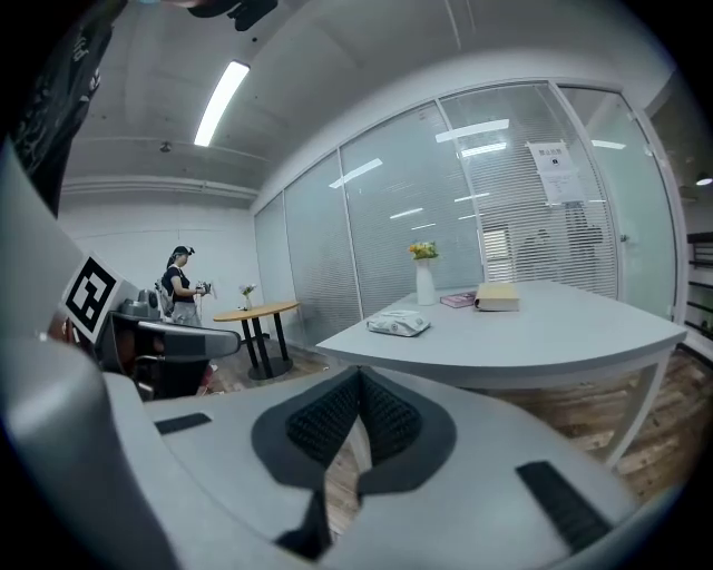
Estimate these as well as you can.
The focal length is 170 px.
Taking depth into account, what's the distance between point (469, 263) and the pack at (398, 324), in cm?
Approximately 93.7 cm.
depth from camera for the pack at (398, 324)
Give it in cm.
Approximately 48.2 cm.
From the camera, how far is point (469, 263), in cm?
Approximately 107.7 cm.
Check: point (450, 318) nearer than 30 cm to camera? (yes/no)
No.
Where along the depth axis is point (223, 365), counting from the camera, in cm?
Approximately 188.6 cm.
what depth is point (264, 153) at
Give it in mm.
Approximately 2542 mm.
